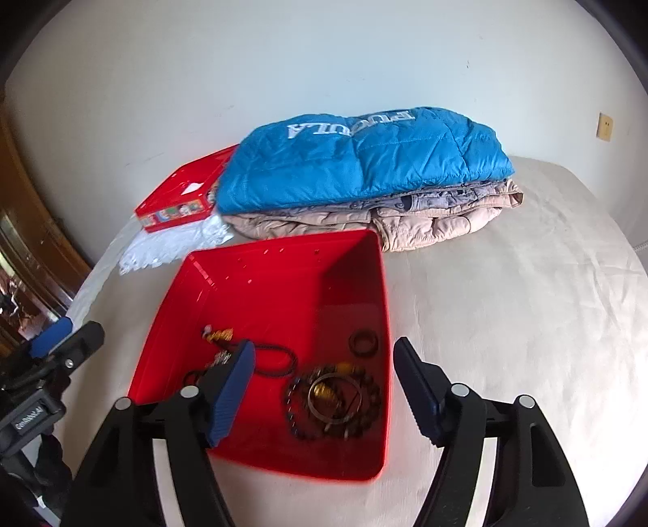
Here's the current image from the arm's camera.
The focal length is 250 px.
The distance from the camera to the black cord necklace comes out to 272 mm.
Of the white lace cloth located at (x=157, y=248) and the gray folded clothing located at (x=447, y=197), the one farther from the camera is the white lace cloth.
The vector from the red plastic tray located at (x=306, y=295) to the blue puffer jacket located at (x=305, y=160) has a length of 194 mm.
